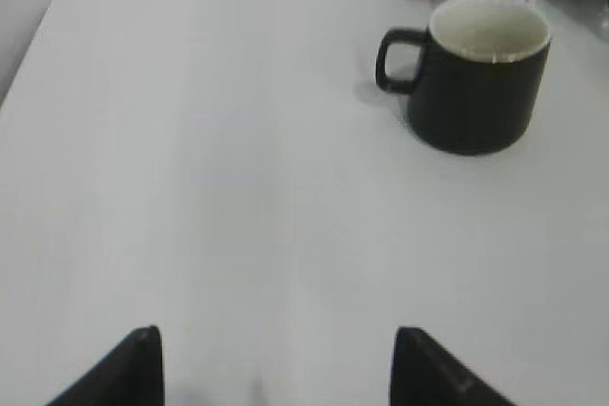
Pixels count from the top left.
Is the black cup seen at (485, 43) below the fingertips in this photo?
no
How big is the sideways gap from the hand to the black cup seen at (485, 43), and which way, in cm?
right by 16.0
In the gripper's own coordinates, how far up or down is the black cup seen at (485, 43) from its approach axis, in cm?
up by 5.2
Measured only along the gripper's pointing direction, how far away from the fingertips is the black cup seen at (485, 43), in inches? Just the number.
12.9
